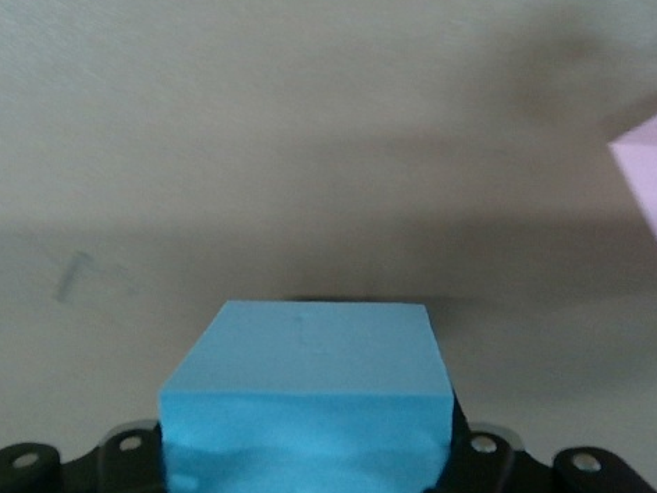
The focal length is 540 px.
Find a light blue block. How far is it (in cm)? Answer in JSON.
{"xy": [305, 414], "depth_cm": 11.1}
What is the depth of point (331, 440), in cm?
11.2
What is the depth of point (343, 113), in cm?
18.5
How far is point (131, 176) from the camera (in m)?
0.18
